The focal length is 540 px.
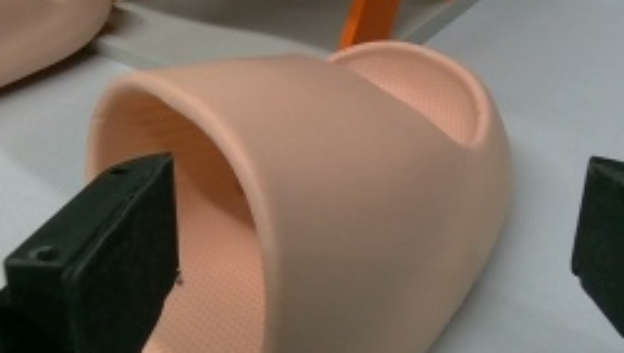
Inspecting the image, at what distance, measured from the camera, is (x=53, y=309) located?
0.063 m

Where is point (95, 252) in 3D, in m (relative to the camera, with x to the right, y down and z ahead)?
(-0.026, 0.009, 0.067)

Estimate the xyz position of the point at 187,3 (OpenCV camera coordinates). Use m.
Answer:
(-0.090, -0.126, 0.388)

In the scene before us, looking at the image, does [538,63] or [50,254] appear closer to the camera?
[50,254]

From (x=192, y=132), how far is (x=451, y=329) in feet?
0.339

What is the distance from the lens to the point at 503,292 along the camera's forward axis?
0.567 feet

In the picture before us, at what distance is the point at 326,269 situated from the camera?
0.391ft

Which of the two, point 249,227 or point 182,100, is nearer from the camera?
point 182,100

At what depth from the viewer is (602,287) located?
9.4cm

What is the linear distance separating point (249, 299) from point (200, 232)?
1.18 inches

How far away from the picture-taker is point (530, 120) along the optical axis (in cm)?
23.9

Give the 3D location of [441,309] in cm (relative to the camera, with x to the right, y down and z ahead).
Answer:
(3.5, 3.6, 14.8)

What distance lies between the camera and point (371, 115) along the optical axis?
15.1cm

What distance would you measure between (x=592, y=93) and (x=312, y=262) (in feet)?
0.637

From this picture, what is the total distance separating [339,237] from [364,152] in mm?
26

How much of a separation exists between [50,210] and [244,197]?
0.323 ft

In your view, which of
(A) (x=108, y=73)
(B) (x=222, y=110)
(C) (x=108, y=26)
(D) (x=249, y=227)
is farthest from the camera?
(C) (x=108, y=26)

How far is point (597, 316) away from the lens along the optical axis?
161mm

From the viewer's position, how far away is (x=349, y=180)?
13.1cm

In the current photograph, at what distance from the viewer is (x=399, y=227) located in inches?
5.38

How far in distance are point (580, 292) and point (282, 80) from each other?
0.113 m

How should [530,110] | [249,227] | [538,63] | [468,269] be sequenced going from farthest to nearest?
[538,63] → [530,110] → [249,227] → [468,269]

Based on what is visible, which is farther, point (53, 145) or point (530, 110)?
point (53, 145)
